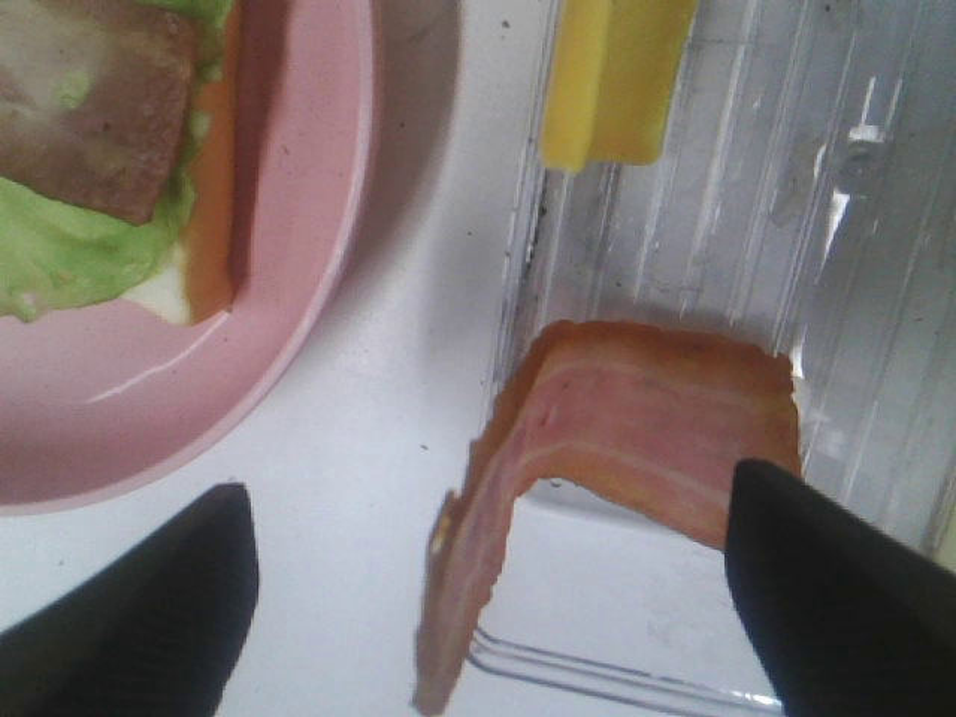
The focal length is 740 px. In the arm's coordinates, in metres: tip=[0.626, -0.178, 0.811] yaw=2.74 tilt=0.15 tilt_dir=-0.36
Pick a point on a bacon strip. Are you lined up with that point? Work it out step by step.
Bacon strip: at (635, 411)
Going straight down, the gripper lands at: (513, 364)
Offset right in the picture: about 0.027 m
Offset up in the picture: about 0.001 m
Picture right, in the arm's axes = (cos(yaw), sin(yaw)) = (cos(2.74), sin(2.74)) = (-0.920, 0.391)
Picture up, in the arm's axes = (-sin(yaw), cos(yaw)) = (-0.391, -0.920)
Move = offset right * picture right + offset up * picture up = 0.027 * (-0.920, 0.391) + 0.001 * (-0.391, -0.920) = (-0.025, 0.010) m
New position = tip + move = (0.626, -0.178) + (-0.025, 0.010) = (0.601, -0.168) m
Distance to move = sqrt((-0.025)^2 + 0.010^2) = 0.027 m
Lined up (within 0.02 m)? 0.027 >= 0.02, so no
